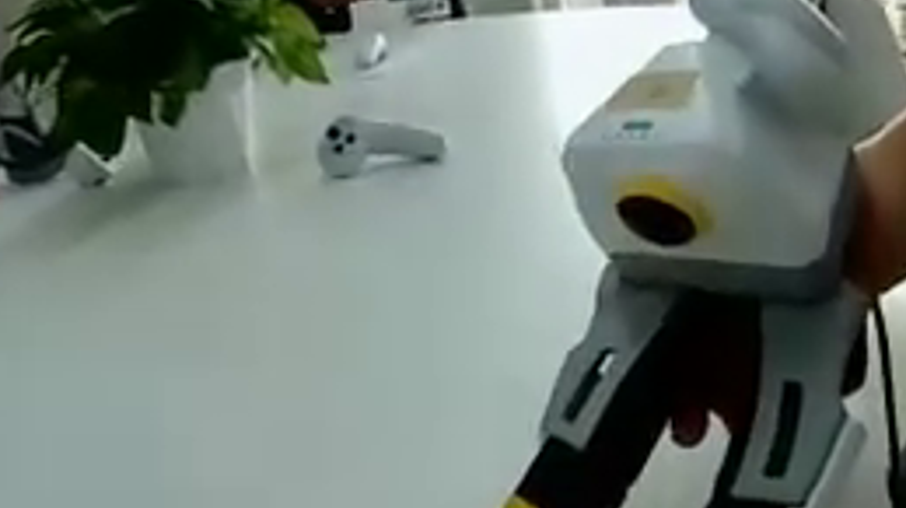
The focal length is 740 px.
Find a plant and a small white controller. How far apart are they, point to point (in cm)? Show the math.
Plant: at (124, 40), depth: about 68.9 cm
Small white controller: at (348, 145), depth: about 73.3 cm
Difference in the image plane: about 25.6 cm
Depth difference = 73.3 - 68.9 = 4.4 cm
Straight-line distance = sqrt(difference in the image plane^2 + depth difference^2) = sqrt(25.6^2 + 4.4^2) = 26.0 cm
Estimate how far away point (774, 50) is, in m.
0.177
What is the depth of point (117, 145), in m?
0.749
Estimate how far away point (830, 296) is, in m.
0.198
